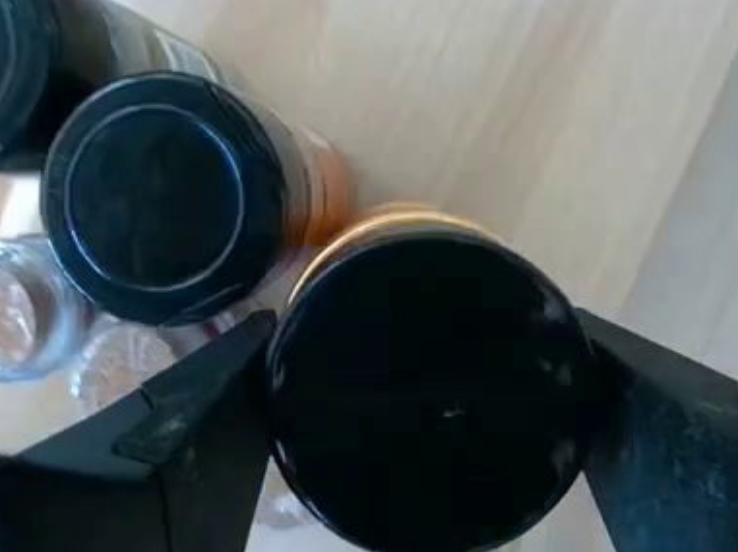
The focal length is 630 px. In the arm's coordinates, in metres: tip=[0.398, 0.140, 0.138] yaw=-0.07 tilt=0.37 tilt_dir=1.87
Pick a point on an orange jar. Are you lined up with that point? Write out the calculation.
Orange jar: at (429, 388)
Spot straight below the gripper: (420, 337)
Offset right in the picture ~ 0.002 m
Offset up in the picture ~ -0.003 m
Picture right, in the arm's axes = (cos(yaw), sin(yaw)) = (cos(-0.07), sin(-0.07)) = (0.998, -0.070)
Picture up, in the arm's axes = (-sin(yaw), cos(yaw)) = (0.070, 0.998)
Move = offset right * picture right + offset up * picture up = 0.002 * (0.998, -0.070) + (-0.003) * (0.070, 0.998) = (0.002, -0.003) m
Goal = tip + move = (0.398, 0.140) + (0.002, -0.003) = (0.400, 0.137) m
Distance to move = sqrt(0.002**2 + (-0.003)**2) = 0.004 m
Lined up (within 0.02 m)? 0.004 < 0.02, so yes
